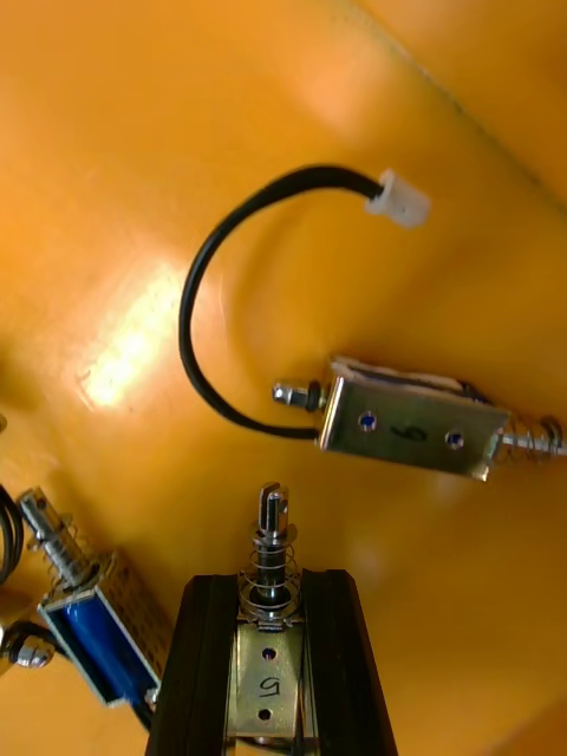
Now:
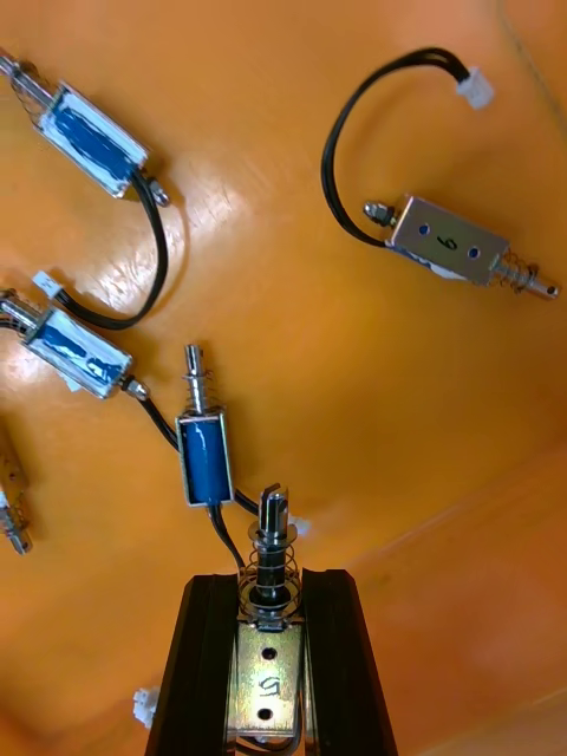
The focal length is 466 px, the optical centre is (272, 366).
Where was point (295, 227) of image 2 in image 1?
[190, 418]
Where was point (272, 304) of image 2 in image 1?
[184, 521]
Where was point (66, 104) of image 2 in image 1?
out of view
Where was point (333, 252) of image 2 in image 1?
[252, 441]
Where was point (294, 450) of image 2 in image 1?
hidden
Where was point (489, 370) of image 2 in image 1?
[517, 556]
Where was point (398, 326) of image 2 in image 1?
[370, 522]
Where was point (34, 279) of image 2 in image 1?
out of view
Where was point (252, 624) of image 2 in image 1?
moved
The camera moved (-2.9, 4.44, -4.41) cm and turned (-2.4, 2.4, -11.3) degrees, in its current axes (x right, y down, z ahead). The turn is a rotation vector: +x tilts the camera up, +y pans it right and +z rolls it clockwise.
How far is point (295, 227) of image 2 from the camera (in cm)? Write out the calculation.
Same point in image 1: (190, 418)
Lens distortion: small
With the camera's turn undone = (190, 418) rotated by (2.4, -2.4, 11.3) degrees = (163, 380)
Shift in y = 380 - 227 = 153 px
Pixels from centre = 380 - 366 = 14 px
Depth = (focal length * move down - pixels from centre * move ahead) / shift = (466 * 4.44 - 14 * (-4.41)) / 153 = (2069.04 - (-61.74)) / 153 = 2130.78 / 153 = 13.9 cm
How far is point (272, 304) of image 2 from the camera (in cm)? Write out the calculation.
Same point in image 1: (184, 521)
Lens distortion: small
With the camera's turn undone = (184, 521) rotated by (2.4, -2.4, 11.3) degrees = (138, 479)
Shift in y = 479 - 304 = 175 px
Pixels from centre = 479 - 366 = 113 px
Depth = (focal length * move down - pixels from centre * move ahead) / shift = (466 * 4.44 - 113 * (-4.41)) / 175 = (2069.04 - (-498.33)) / 175 = 2567.37 / 175 = 14.7 cm
